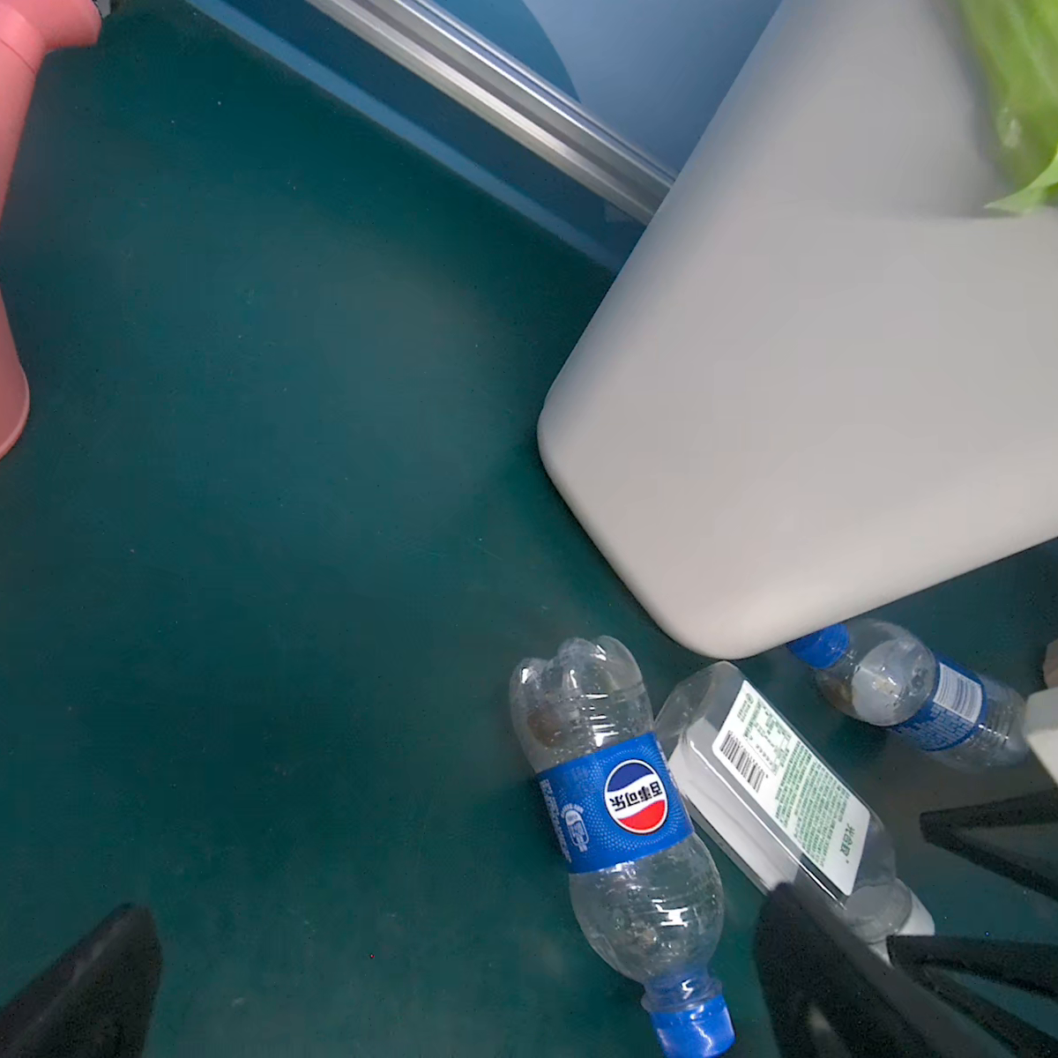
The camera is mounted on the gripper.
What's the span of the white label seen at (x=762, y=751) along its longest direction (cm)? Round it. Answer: Based on the photo, the length of the white label seen at (x=762, y=751) is estimated at 10 cm.
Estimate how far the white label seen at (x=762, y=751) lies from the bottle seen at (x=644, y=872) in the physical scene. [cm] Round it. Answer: The 3D distance between the bottle seen at (x=644, y=872) and the white label seen at (x=762, y=751) comes to 10 cm.
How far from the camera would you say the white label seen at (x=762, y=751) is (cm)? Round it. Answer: The white label seen at (x=762, y=751) sits 29 cm from the camera.
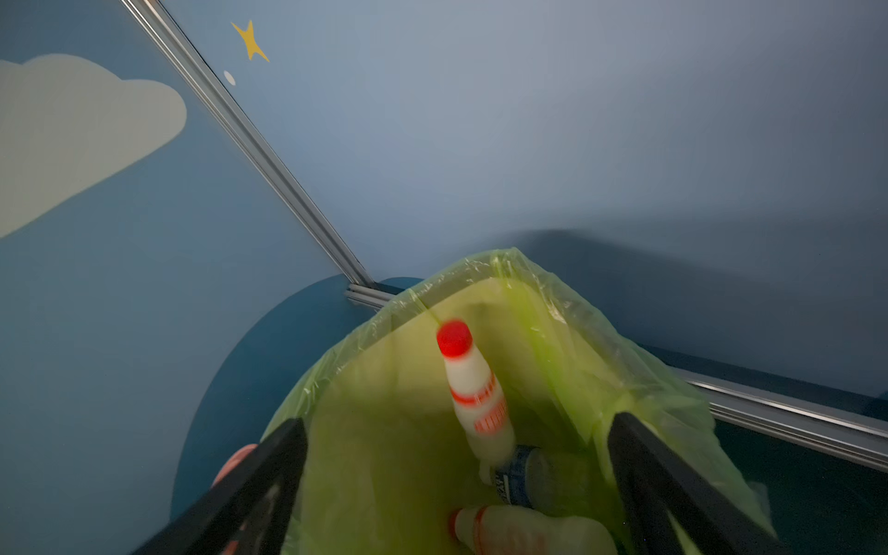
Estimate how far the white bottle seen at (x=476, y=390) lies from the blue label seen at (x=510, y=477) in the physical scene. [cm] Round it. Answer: The 3D distance between the blue label seen at (x=510, y=477) and the white bottle seen at (x=476, y=390) comes to 12 cm.
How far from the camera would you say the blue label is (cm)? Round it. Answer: The blue label sits 33 cm from the camera.
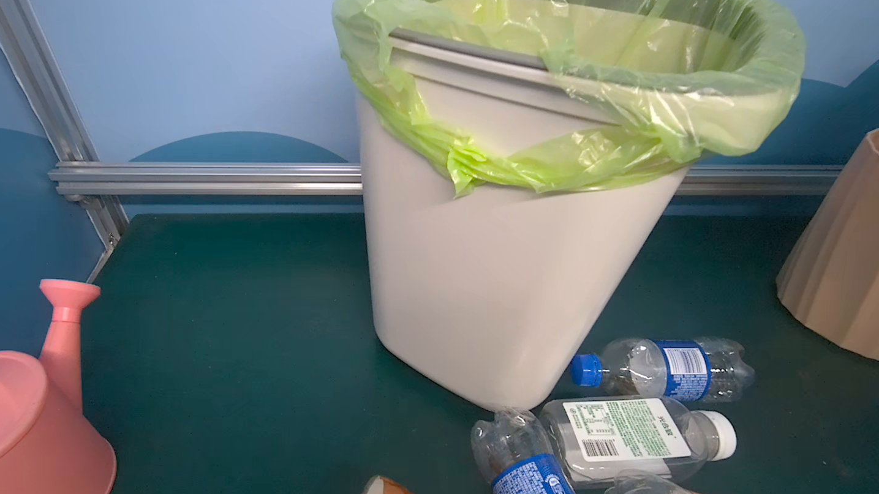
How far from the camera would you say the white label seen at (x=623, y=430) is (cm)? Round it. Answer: The white label seen at (x=623, y=430) sits 36 cm from the camera.
